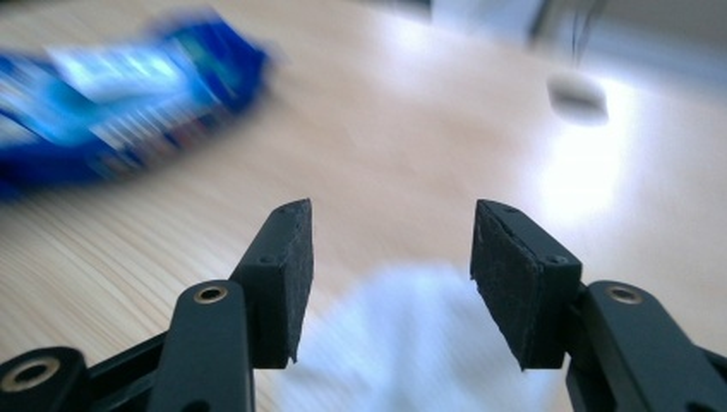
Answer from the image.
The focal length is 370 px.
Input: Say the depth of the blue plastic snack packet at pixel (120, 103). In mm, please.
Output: About 235 mm
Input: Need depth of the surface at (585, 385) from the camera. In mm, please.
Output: About 64 mm
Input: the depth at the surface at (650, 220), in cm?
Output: About 23.1 cm
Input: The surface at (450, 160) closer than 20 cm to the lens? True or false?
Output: False
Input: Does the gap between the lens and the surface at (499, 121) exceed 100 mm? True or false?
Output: True
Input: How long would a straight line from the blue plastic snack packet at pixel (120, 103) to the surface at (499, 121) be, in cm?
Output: About 27.0 cm
